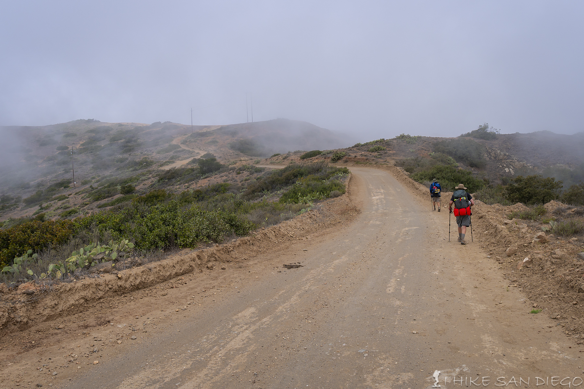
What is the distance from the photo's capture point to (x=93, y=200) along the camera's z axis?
35656mm

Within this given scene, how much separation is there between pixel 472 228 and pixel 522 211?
182 centimetres

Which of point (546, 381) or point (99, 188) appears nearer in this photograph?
point (546, 381)

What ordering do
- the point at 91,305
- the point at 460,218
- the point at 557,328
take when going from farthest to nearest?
the point at 460,218 → the point at 91,305 → the point at 557,328

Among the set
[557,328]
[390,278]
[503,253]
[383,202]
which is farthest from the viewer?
[383,202]

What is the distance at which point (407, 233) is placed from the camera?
10.1m

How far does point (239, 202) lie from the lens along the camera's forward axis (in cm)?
1395

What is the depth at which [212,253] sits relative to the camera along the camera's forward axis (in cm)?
726

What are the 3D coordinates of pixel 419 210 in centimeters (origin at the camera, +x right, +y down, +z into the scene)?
(604, 76, 1430)

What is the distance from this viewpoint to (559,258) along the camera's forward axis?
5.55 metres

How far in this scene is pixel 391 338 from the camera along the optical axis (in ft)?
12.8

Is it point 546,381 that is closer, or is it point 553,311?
point 546,381

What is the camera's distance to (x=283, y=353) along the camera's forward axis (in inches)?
145

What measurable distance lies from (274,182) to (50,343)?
22018mm

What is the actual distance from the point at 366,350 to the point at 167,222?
18.9 ft

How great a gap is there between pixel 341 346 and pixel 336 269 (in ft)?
9.97

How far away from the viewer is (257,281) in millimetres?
6250

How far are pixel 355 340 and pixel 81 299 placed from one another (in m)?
4.26

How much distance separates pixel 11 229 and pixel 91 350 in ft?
20.4

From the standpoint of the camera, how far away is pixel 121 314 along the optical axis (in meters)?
4.75

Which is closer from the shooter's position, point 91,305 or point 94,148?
point 91,305

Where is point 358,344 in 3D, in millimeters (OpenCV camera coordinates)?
(837, 1893, 3822)

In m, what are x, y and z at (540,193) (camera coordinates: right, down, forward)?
(12.76, -0.06, 15.55)
